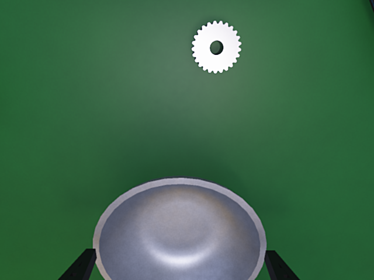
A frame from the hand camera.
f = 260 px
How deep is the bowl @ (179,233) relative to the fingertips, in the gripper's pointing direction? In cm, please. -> roughly 2.5 cm
